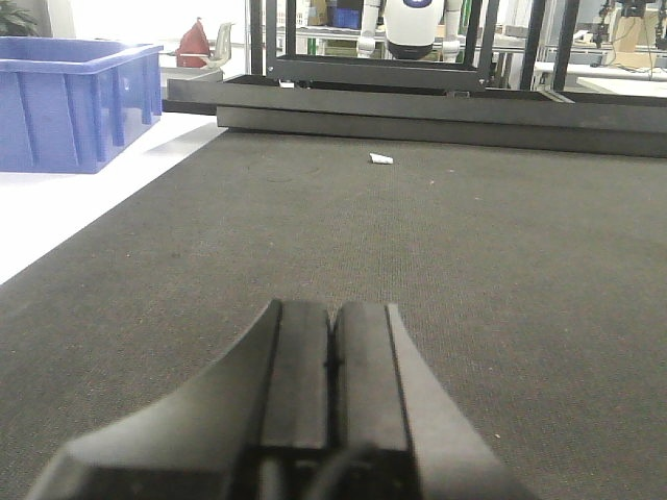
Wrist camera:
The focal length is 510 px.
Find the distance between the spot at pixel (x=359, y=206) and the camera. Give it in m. around 0.614 m
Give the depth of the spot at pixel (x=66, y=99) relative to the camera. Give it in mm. around 732 mm
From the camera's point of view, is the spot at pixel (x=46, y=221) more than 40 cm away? yes
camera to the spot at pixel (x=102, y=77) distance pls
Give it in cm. around 76.9 cm
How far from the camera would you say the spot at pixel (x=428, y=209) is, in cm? around 61.0 cm
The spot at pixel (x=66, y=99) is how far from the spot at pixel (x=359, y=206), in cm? around 45.3 cm
